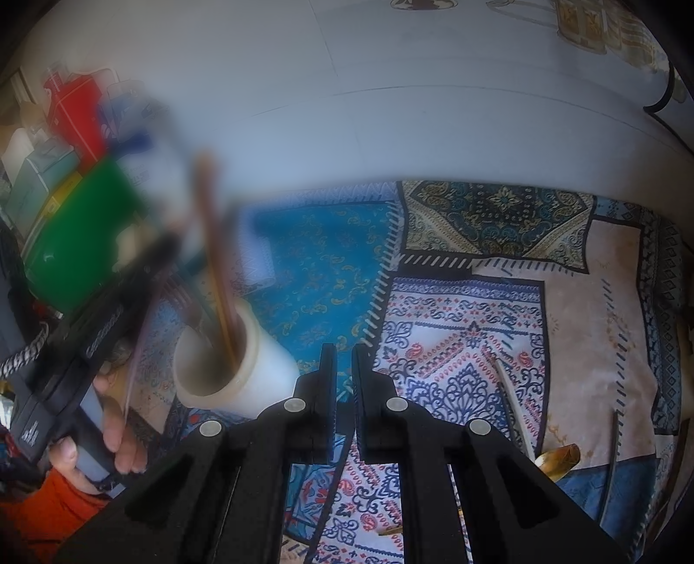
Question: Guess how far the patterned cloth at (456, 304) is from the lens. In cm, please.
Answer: Looks like 24.9 centimeters.

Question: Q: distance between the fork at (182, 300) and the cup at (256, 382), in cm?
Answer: That's roughly 9.3 centimeters.

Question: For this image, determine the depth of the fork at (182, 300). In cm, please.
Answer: Close to 19.7 centimeters.

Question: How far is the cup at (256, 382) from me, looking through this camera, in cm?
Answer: Roughly 18.2 centimeters.

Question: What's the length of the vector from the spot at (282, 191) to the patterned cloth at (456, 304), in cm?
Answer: Around 28.5 centimeters, point to point.

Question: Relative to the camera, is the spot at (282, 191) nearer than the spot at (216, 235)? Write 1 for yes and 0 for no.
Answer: 0

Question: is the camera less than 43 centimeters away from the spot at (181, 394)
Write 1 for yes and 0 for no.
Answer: 1

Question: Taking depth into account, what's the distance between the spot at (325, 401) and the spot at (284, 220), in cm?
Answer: The distance is about 35.1 centimeters.

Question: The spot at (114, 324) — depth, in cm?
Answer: It's 9.4 centimeters away.

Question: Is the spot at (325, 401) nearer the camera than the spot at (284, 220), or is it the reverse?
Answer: The spot at (325, 401) is closer.

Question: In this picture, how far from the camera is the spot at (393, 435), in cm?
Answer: Estimated at 7.0 centimeters.

